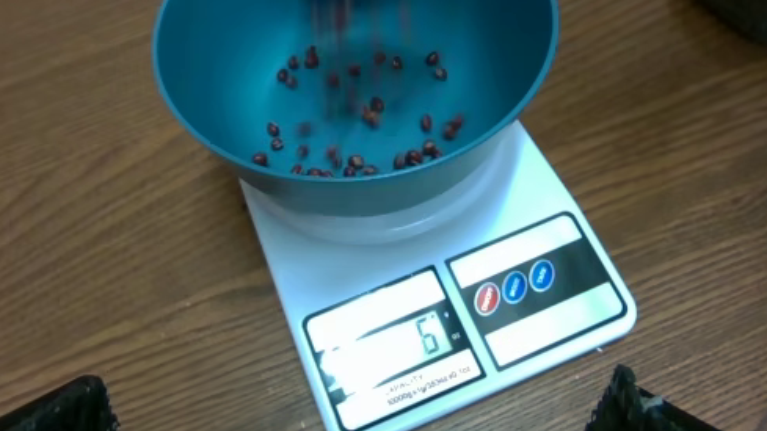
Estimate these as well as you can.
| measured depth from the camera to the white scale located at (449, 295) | 237 millimetres |
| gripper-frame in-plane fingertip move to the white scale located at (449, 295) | right: 41 millimetres; down: 61 millimetres |
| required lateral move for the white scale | right |
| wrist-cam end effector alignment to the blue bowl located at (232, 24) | left: 66 millimetres; up: 51 millimetres |
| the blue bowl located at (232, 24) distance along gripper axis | 206 millimetres |
